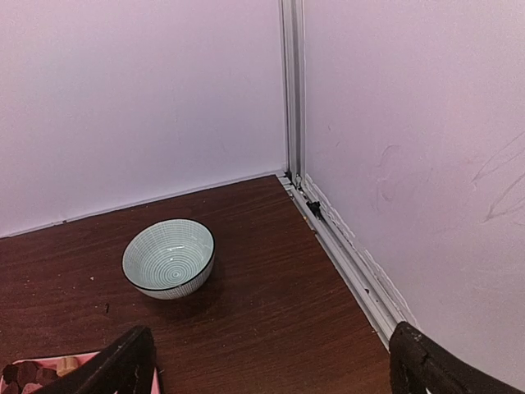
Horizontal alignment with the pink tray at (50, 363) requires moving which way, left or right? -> left
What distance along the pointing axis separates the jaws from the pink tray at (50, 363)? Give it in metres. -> 0.050
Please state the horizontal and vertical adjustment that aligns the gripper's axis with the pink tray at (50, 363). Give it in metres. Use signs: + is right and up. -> -0.245, -0.169
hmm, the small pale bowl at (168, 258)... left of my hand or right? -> left
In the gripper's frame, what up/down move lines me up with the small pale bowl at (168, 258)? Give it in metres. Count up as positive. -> -0.116
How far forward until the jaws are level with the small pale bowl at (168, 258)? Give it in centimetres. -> 20.3
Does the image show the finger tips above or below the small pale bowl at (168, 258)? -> below
